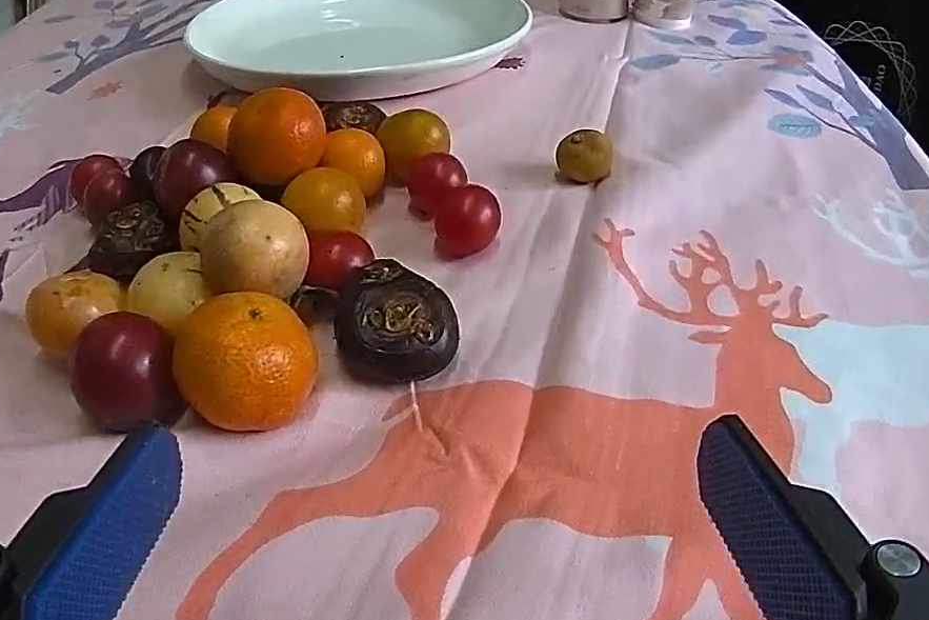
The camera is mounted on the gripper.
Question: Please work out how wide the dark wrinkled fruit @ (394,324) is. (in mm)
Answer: 42 mm

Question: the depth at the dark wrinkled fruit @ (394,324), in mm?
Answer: 217 mm

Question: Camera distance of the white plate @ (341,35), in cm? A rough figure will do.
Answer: 49 cm

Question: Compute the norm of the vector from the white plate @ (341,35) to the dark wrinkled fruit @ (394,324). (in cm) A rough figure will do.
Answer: 34 cm

